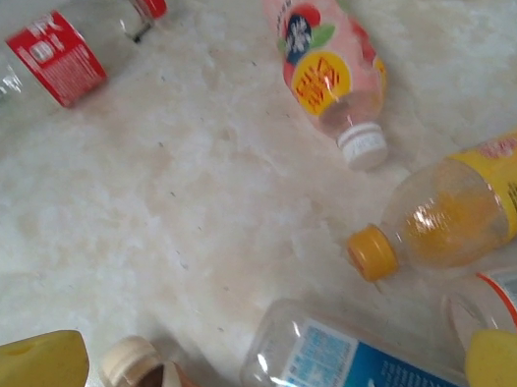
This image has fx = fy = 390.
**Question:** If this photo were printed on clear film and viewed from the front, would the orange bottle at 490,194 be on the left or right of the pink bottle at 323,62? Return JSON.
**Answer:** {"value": "right"}

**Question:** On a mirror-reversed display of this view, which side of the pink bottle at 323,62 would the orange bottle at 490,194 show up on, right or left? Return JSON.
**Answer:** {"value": "left"}

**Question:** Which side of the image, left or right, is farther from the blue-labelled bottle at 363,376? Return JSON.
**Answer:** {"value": "left"}

